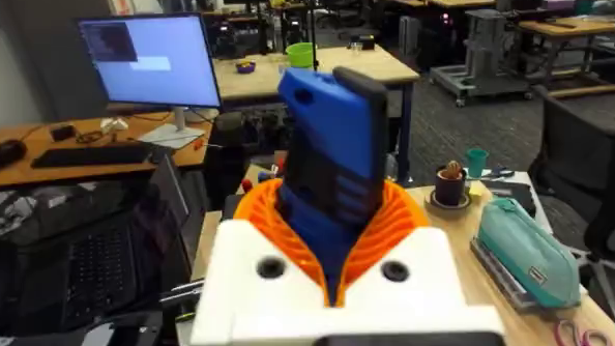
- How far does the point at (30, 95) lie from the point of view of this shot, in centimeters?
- 273.8 centimeters
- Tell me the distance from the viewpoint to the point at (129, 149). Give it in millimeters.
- 1531 millimeters
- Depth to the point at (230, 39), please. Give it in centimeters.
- 278.7 centimeters
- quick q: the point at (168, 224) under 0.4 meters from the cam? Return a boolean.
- false
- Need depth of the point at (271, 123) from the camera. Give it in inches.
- 108.7 inches
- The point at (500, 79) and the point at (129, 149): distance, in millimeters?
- 4214 millimeters
